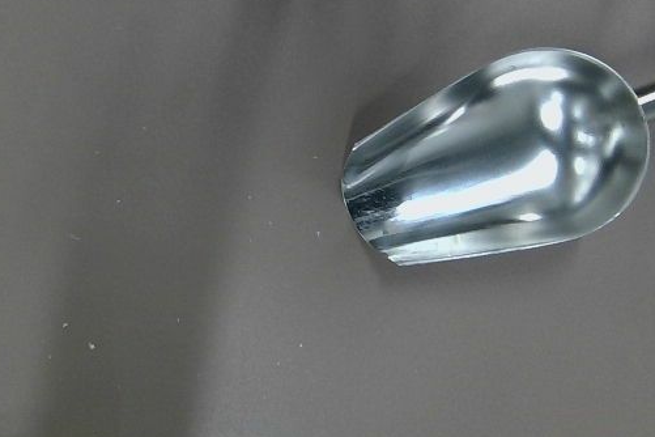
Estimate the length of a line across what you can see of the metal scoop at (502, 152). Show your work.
Real size ≈ 9.2 cm
Opposite edges: (486, 67), (520, 247)
Size in the image = √((520 - 486)² + (247 - 67)²) = 183 px
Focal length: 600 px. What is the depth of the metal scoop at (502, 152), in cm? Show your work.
Depth = focal length · real size / size in the image = 600 · 9.2 / 183 = 30.2 cm
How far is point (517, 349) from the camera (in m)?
0.326
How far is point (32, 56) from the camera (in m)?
0.344
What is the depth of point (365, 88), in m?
0.335
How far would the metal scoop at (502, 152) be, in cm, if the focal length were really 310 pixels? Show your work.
Depth = focal length · real size / size in the image = 310 · 9.2 / 183 = 15.6 cm
